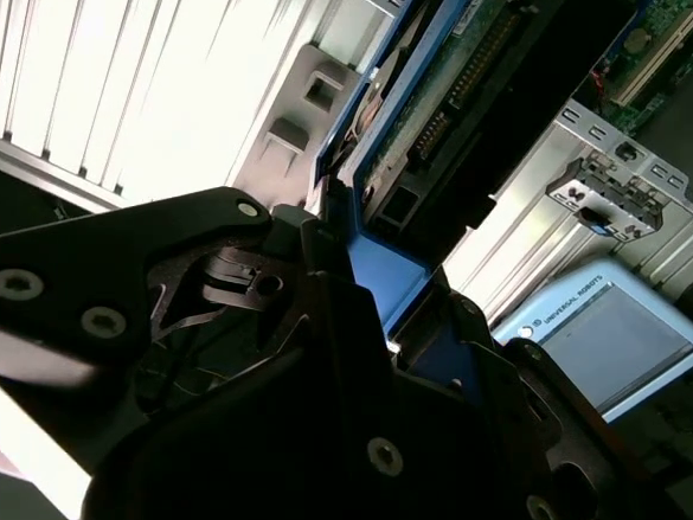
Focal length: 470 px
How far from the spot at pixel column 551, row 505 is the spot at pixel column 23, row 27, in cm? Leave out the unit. 54.8
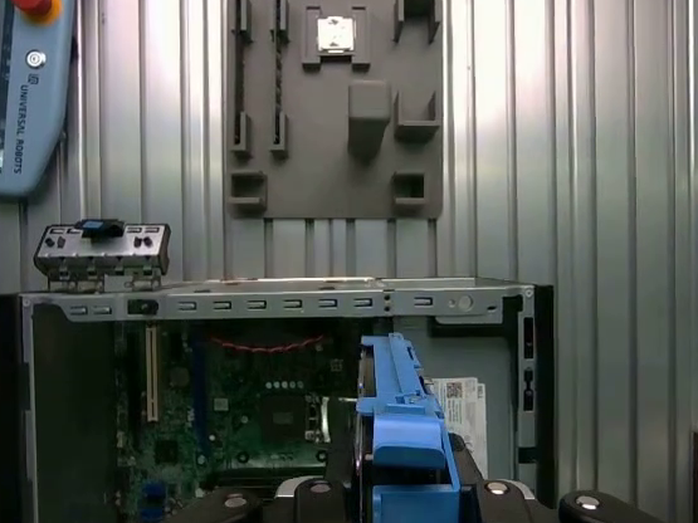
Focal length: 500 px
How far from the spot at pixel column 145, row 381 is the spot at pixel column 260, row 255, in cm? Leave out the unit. 15.8
